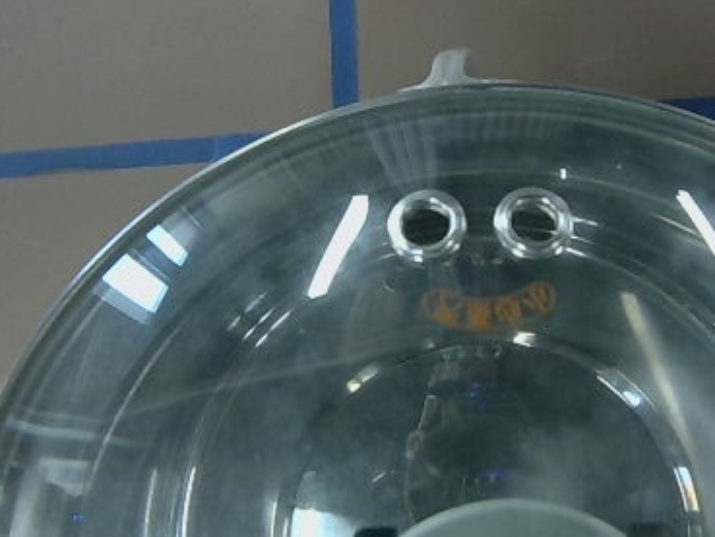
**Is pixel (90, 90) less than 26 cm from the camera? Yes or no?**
No

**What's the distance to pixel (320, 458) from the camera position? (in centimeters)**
25.7

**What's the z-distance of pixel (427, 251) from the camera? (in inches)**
9.1

